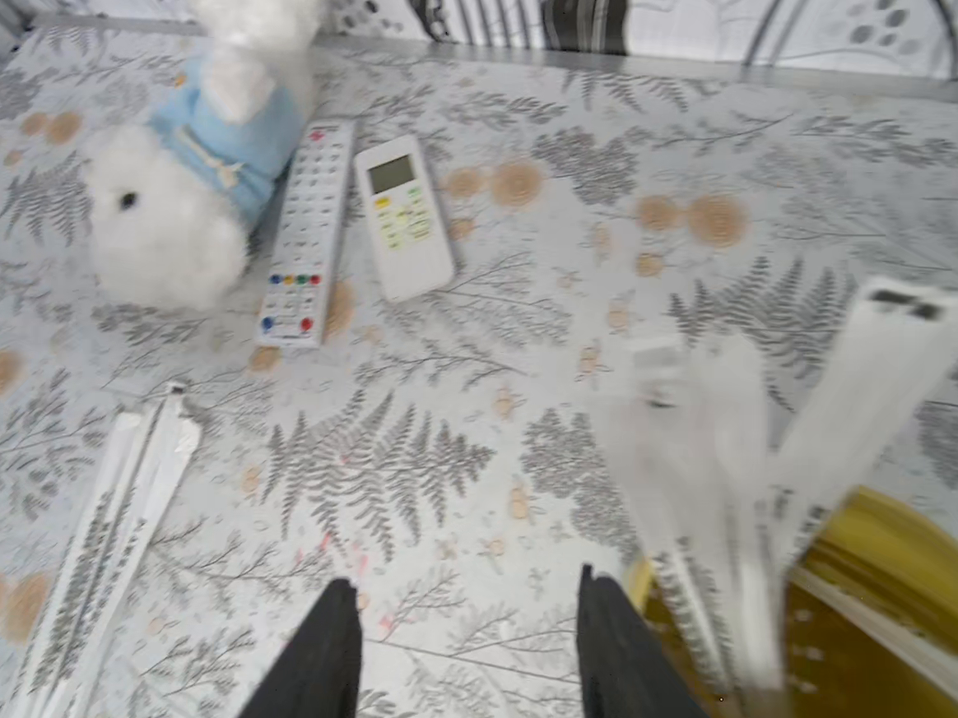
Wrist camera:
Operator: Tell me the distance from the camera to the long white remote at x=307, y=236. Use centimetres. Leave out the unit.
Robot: 41.9
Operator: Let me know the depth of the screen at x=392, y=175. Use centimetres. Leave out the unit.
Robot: 43.2
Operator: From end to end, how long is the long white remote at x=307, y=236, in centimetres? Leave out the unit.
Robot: 17.9
